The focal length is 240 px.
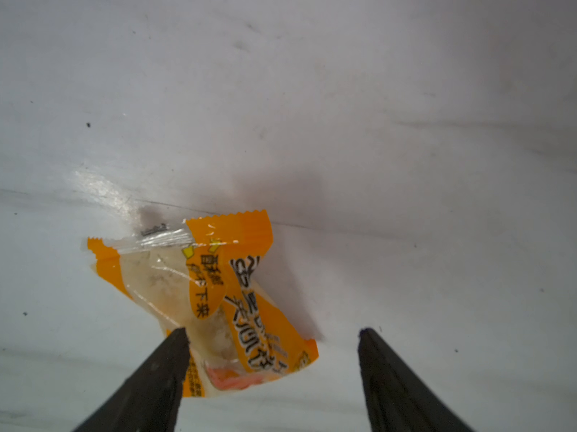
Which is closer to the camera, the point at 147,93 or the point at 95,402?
the point at 147,93

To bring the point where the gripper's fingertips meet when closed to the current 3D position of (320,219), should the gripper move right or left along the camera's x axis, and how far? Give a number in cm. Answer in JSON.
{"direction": "right", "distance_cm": 2.1}

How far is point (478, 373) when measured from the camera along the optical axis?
0.487 feet

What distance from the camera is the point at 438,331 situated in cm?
13.9

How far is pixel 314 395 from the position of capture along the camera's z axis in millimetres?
149

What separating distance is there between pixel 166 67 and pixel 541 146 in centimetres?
16.1

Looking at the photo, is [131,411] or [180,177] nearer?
[131,411]

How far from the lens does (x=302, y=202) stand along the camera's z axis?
0.112 m

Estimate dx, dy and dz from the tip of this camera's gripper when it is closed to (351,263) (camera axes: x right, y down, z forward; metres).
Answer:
(0.037, -0.026, 0.027)

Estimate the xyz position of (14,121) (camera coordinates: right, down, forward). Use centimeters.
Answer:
(-11.7, -3.8, 9.4)

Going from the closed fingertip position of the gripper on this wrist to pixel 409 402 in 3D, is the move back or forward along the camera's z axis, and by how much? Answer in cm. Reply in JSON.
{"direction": "back", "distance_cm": 2.9}

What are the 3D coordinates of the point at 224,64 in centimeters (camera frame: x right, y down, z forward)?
(-2.6, -5.6, 9.3)

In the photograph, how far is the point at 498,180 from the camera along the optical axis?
0.114m

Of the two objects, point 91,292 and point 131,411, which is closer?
point 131,411

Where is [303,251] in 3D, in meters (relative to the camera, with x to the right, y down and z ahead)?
(0.007, 0.016, 0.120)

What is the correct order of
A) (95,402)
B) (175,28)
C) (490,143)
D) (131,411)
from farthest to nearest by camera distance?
1. (95,402)
2. (490,143)
3. (175,28)
4. (131,411)

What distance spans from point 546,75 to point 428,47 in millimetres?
50

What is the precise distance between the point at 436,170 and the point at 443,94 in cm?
2.9

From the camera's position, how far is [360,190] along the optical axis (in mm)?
112

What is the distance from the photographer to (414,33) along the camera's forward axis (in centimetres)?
9.4

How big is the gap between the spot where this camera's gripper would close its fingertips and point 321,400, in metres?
0.081

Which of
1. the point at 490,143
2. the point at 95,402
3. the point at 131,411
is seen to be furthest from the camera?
the point at 95,402

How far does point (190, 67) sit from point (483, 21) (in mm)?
114

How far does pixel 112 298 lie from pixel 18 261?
0.048 metres

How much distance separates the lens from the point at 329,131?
103 millimetres

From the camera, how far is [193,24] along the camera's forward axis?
8.8 centimetres

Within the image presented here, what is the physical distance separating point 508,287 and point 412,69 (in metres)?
0.113
